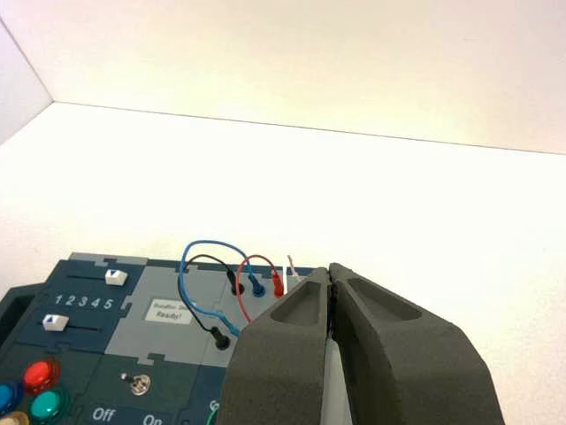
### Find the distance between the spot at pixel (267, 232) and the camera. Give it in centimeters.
Approximately 53.9 centimeters

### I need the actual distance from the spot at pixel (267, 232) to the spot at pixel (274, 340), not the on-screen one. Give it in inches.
Approximately 18.1 inches

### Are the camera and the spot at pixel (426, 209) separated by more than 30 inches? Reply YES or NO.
NO

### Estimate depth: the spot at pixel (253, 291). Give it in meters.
Approximately 0.382 meters

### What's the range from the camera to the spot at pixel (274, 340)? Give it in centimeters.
Approximately 7.9 centimeters

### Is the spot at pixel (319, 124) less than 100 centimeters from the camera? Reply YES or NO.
YES

